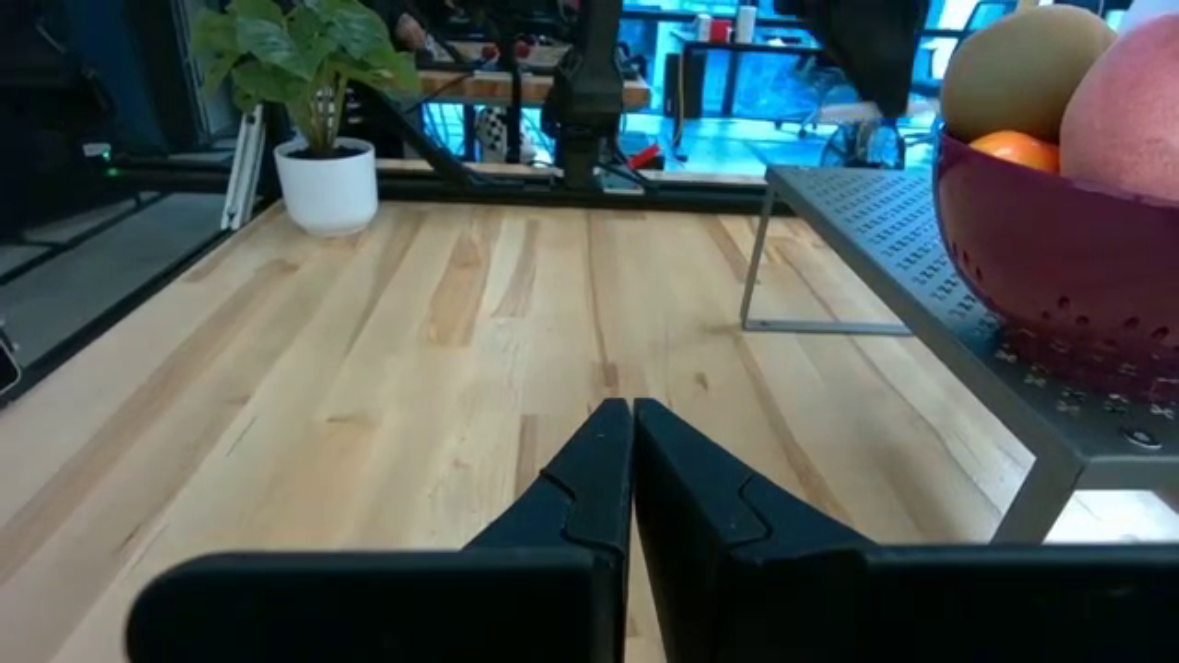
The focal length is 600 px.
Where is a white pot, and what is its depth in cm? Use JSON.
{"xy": [328, 185], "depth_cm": 58.9}
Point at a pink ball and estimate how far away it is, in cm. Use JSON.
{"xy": [1119, 127], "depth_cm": 15.5}
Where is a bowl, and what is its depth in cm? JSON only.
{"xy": [1062, 245], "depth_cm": 16.9}
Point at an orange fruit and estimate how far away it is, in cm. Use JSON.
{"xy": [1014, 146], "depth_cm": 18.9}
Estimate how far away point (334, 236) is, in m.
0.628
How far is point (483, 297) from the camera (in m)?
0.529
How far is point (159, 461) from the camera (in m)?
0.334
